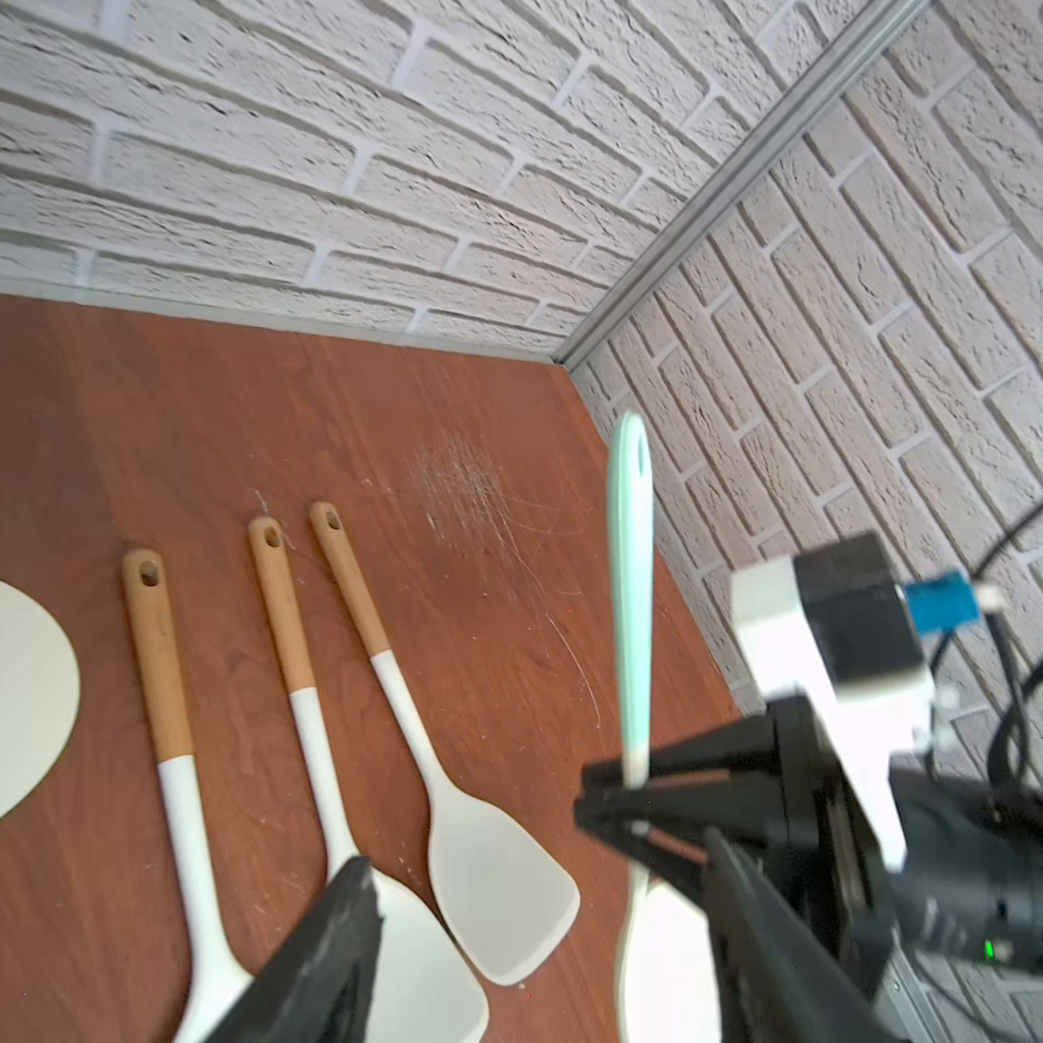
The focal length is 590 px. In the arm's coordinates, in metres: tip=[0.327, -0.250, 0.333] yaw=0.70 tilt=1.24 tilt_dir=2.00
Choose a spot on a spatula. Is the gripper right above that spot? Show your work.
Spatula: at (506, 893)
Spot straight below the gripper: (154, 986)
Offset right in the picture: about 0.193 m
Offset up in the picture: about 0.056 m
Picture right, in the arm's axes = (cos(yaw), sin(yaw)) = (cos(0.70), sin(0.70)) = (0.765, 0.644)
Picture up, in the arm's axes = (-sin(yaw), cos(yaw)) = (-0.644, 0.765)
Move = offset right * picture right + offset up * picture up = 0.193 * (0.765, 0.644) + 0.056 * (-0.644, 0.765) = (0.112, 0.167) m
Target = tip + move = (0.327, -0.250) + (0.112, 0.167) = (0.439, -0.083) m
Distance to move = sqrt(0.112^2 + 0.167^2) = 0.201 m
Lined up (within 0.02 m)? 0.201 >= 0.02, so no
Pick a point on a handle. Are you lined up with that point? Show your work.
Handle: at (141, 567)
Spot straight below the gripper: (154, 986)
Offset right in the picture: about -0.085 m
Offset up in the picture: about 0.194 m
Picture right, in the arm's axes = (cos(yaw), sin(yaw)) = (cos(0.70), sin(0.70)) = (0.765, 0.644)
Picture up, in the arm's axes = (-sin(yaw), cos(yaw)) = (-0.644, 0.765)
Move = offset right * picture right + offset up * picture up = -0.085 * (0.765, 0.644) + 0.194 * (-0.644, 0.765) = (-0.190, 0.094) m
Target = tip + move = (0.327, -0.250) + (-0.190, 0.094) = (0.137, -0.156) m
Distance to move = sqrt((-0.190)^2 + 0.094^2) = 0.212 m
Lined up (within 0.02 m)? 0.212 >= 0.02, so no
